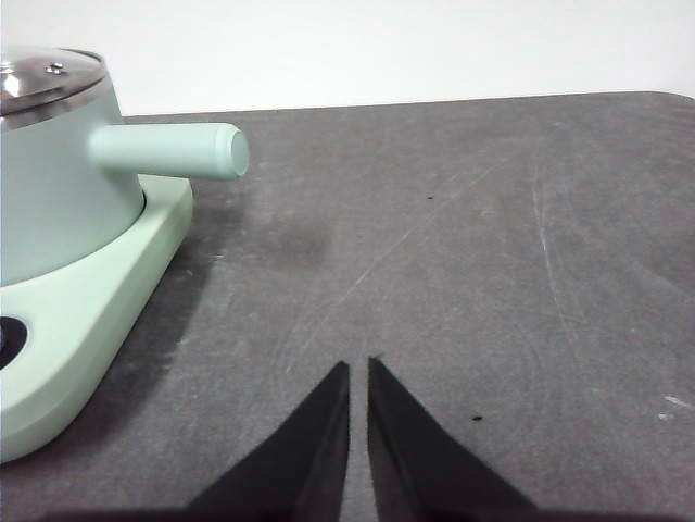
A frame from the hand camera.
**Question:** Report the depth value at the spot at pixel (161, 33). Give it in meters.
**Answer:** about 0.644 meters

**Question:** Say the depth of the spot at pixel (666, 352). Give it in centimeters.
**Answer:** about 28.4 centimeters

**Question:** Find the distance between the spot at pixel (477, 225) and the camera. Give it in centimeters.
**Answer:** about 41.0 centimeters

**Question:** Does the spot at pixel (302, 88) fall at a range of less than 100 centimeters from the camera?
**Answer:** yes

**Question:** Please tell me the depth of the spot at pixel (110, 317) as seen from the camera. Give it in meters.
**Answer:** about 0.254 meters

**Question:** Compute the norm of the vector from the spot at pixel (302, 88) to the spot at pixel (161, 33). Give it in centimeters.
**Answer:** about 19.3 centimeters

